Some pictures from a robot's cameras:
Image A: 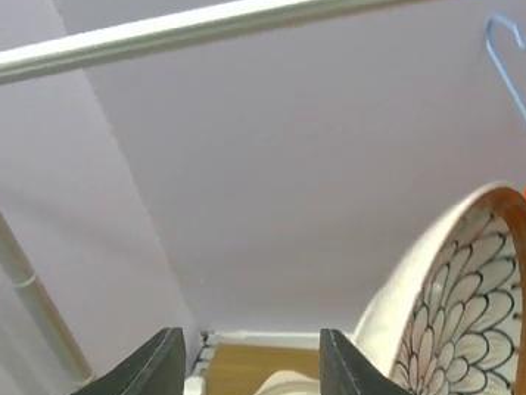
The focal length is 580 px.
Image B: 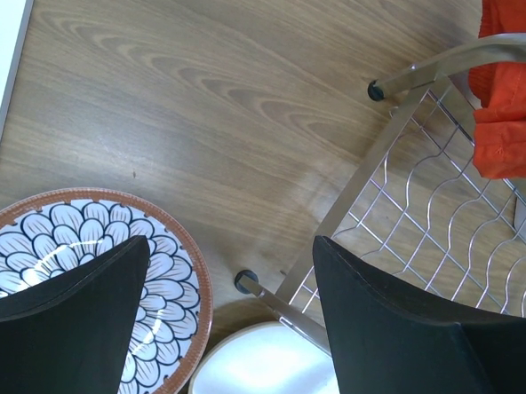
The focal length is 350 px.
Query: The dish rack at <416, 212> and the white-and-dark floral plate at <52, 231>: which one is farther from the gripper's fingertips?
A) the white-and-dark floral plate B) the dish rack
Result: B) the dish rack
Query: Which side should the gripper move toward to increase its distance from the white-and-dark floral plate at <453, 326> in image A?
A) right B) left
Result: B) left
